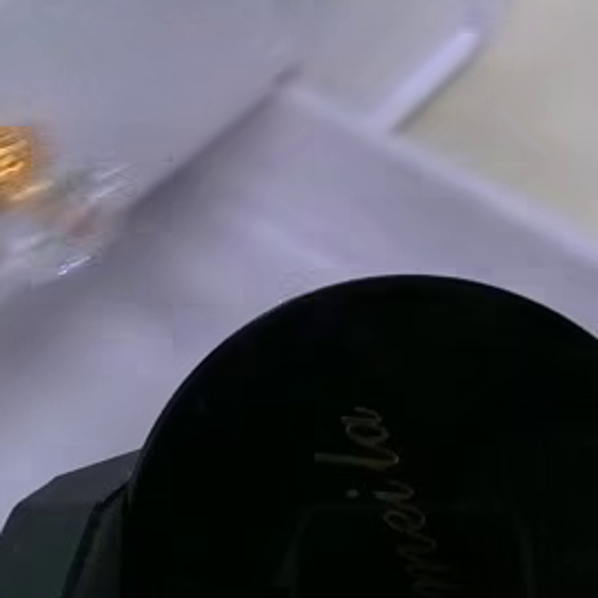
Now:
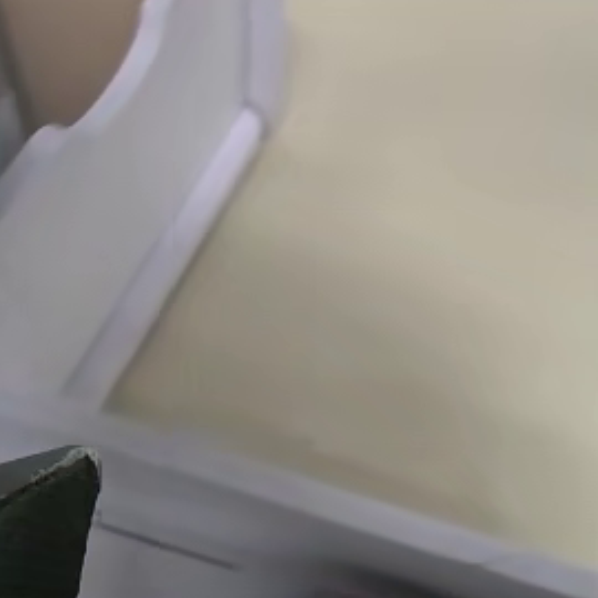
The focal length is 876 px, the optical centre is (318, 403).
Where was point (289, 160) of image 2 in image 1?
[493, 73]
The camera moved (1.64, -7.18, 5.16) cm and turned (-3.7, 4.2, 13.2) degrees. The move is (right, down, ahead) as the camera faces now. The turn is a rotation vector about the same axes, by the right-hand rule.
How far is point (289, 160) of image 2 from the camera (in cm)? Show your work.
Match in image 1: (493, 73)
Lens distortion: small
With the camera's turn undone = (493, 73) rotated by (3.7, -4.2, -13.2) degrees = (344, -14)
Shift in y = -14 - 160 = -174 px
Pixels from centre = -14 - 403 = -417 px
Depth = (focal length · move down - pixels from centre · move ahead) / shift = (876 · (-7.18) - (-417) · 5.16) / (-174) = (-6289.68 - (-2151.72)) / (-174) = -4137.96 / (-174) = 23.8 cm
